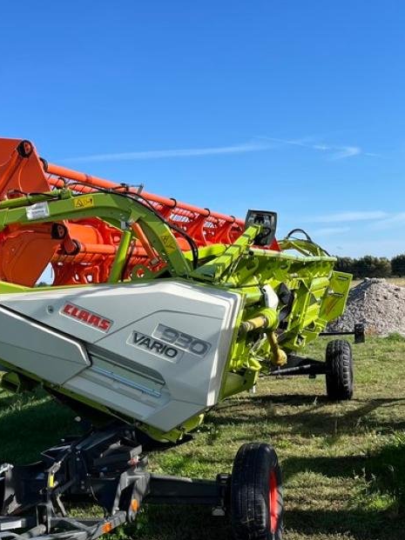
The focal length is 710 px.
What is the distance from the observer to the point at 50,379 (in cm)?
426

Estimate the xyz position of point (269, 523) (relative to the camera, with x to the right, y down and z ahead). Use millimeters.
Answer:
(372, 1391, 3839)

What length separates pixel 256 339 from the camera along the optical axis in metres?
4.69

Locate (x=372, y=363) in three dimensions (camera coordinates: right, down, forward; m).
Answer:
(2.72, 1.54, 11.76)

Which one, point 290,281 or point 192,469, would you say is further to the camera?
point 290,281

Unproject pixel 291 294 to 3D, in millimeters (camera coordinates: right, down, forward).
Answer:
(656, 193, 5460)

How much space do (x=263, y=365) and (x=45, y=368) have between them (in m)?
1.65

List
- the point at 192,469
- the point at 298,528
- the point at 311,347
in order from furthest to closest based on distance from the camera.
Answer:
the point at 311,347, the point at 192,469, the point at 298,528

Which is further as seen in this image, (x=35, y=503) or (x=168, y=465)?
(x=168, y=465)

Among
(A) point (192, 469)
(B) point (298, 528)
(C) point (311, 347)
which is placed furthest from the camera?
(C) point (311, 347)

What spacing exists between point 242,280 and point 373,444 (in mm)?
2050

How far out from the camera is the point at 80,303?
4.14 meters

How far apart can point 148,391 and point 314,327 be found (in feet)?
15.8

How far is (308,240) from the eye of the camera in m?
8.69

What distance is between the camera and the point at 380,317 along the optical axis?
55.9ft

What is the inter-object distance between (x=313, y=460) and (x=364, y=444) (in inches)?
24.0

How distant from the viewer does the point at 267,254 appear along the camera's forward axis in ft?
18.7

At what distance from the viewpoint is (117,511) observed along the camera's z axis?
12.6ft

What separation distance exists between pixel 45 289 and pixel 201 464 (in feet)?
7.73

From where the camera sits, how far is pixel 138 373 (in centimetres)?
406

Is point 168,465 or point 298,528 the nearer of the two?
point 298,528

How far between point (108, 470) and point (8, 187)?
2009mm

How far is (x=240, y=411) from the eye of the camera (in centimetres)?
817
